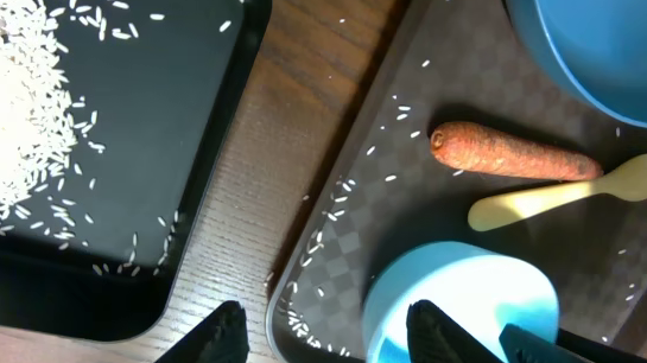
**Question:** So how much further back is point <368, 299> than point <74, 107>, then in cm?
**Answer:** About 5.6 cm

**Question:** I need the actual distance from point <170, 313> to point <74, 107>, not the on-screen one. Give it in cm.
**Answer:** About 12.3 cm

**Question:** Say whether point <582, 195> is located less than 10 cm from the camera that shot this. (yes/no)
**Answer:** No

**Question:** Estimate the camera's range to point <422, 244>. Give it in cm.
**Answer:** About 24.5 cm

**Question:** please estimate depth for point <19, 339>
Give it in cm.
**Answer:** About 20.8 cm

